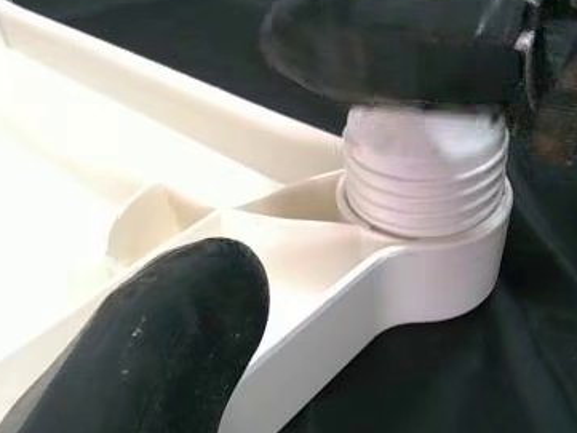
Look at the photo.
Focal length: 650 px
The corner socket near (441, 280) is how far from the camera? The depth is 7.5 in.
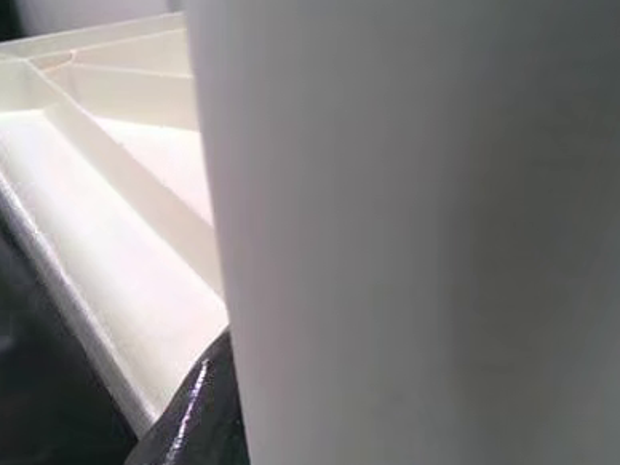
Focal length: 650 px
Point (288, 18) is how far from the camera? The depth is 1.9 in.
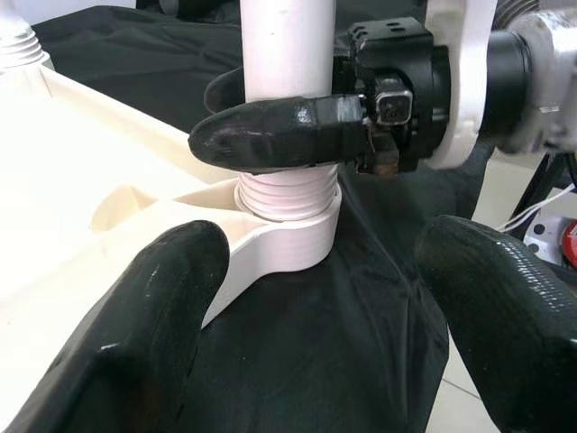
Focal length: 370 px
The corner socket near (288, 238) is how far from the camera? The depth is 7.3 in.
